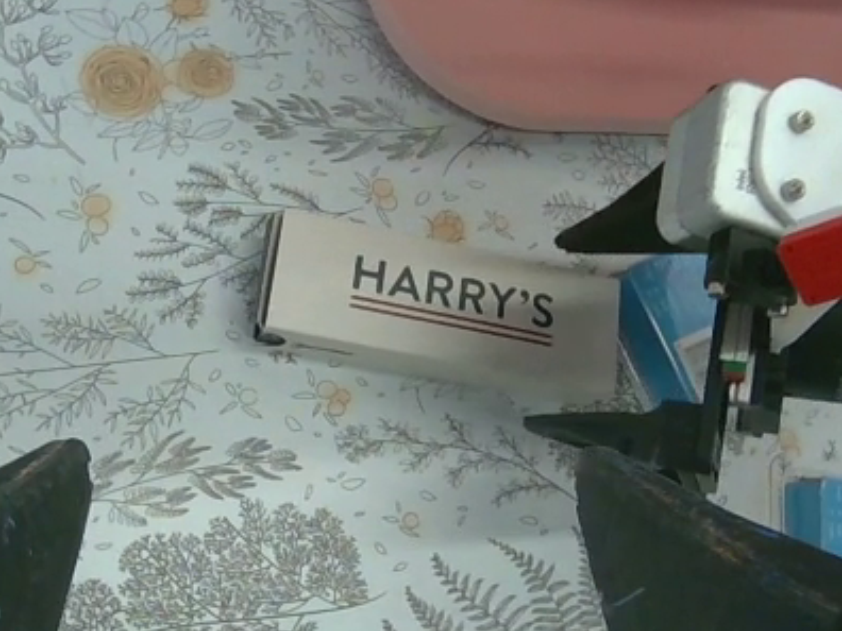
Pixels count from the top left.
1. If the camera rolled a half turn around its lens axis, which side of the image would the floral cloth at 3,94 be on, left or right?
Right
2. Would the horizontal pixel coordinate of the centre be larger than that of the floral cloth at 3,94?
Yes
